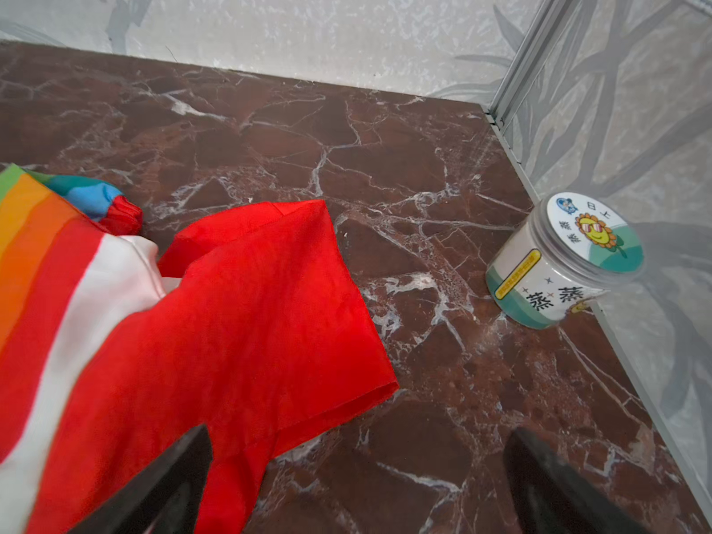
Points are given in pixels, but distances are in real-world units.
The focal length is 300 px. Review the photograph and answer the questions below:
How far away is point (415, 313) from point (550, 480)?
0.195 metres

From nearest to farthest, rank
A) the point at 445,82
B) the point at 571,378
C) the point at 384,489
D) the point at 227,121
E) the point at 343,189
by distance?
the point at 384,489 < the point at 571,378 < the point at 343,189 < the point at 227,121 < the point at 445,82

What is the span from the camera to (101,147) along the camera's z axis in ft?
1.013

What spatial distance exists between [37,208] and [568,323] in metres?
0.434

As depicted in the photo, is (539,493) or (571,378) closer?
(539,493)

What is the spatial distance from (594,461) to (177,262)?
344 mm

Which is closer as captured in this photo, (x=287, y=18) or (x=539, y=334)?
(x=539, y=334)

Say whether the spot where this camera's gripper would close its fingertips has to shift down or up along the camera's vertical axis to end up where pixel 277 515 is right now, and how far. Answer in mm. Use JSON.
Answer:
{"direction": "down", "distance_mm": 86}

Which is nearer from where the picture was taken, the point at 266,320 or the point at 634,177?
the point at 266,320

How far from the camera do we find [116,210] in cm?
24.8

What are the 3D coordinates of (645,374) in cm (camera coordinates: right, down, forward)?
(30.7, 10.6, 32.0)

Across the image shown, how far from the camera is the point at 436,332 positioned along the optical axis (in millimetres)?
260

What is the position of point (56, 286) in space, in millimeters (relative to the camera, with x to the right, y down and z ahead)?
(-163, 10, 162)

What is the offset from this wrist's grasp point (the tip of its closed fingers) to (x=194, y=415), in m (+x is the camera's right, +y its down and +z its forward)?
(-0.083, 0.022, 0.063)

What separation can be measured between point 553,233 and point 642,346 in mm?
215

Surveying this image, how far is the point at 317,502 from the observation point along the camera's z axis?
18.3cm

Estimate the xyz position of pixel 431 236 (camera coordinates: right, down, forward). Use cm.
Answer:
(8.0, -3.0, 32.0)

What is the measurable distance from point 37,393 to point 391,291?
23.0cm

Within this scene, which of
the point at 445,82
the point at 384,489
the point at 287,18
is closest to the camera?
the point at 384,489

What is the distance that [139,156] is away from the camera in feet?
1.019

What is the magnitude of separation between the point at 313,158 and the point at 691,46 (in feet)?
1.280

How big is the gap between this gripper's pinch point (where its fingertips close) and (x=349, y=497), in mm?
125

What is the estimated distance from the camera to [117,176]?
292 mm

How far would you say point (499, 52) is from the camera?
48.3 centimetres

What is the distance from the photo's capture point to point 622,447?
234 millimetres

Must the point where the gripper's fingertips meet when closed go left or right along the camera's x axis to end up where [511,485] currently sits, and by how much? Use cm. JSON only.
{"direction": "right", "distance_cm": 4.8}

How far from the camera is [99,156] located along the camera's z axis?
0.301 metres
